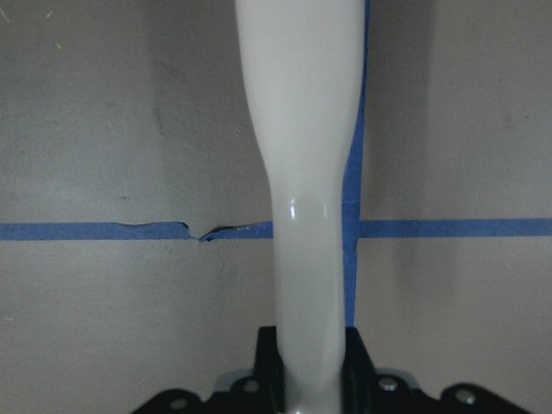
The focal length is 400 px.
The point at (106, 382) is 0.0 inches above the work surface.
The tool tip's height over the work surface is 2.4 inches.
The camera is 7.5 inches above the work surface.
